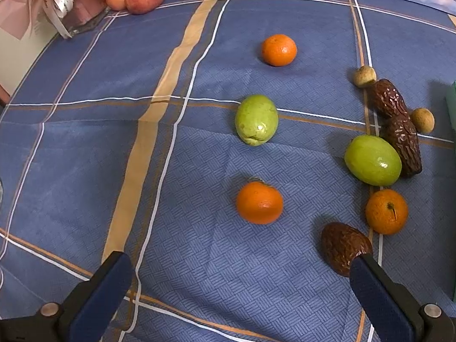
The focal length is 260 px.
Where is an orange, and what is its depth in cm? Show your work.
Pixel: (259, 200)
Edge pixels: (238, 194), (281, 213)
Size in pixels = √((281 − 238)² + (213 − 194)²) = 47 px
Actual size ≈ 3.5 cm
Distance = focal length × actual size ÷ size in pixels = 260 × 3.5 ÷ 47 = 19.4 cm
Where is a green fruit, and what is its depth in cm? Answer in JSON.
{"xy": [370, 158], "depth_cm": 18.5}
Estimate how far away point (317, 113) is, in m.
0.24
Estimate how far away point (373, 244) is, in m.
0.19
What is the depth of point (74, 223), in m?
0.24
